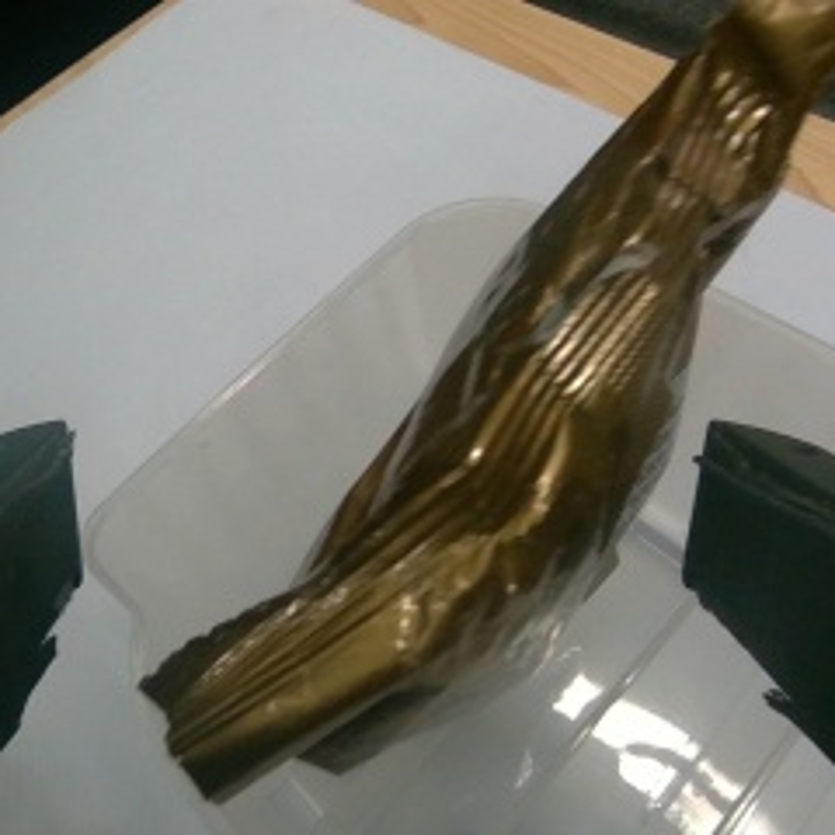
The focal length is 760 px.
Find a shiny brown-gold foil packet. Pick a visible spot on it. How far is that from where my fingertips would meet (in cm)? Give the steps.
Where the fingertips would meet: at (378, 461), depth ~ 11.2 cm
Shiny brown-gold foil packet: at (460, 554), depth ~ 6.1 cm
Ahead = object depth - fingertip depth = 6.1 - 11.2 = -5.1 cm
Right of the fingertips ~ 0.3 cm
Down from the fingertips ~ 0.5 cm
Distance = sqrt(ahead**2 + right**2 + down**2) = sqrt((-5.1)**2 + 0.3**2 + 0.5**2) = 5.1 cm
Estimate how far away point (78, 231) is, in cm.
32.8
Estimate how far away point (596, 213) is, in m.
0.07
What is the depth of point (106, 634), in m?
0.24
